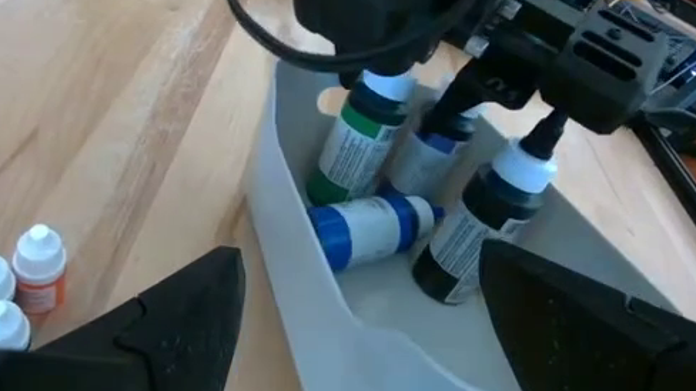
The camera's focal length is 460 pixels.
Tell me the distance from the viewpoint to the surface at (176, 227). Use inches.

9.4 inches

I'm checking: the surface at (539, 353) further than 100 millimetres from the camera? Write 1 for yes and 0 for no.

0

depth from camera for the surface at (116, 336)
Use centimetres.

6.0 centimetres

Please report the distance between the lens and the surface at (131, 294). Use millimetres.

206 millimetres

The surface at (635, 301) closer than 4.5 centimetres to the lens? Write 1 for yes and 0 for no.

0

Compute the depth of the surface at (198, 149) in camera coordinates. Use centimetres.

28.0 centimetres

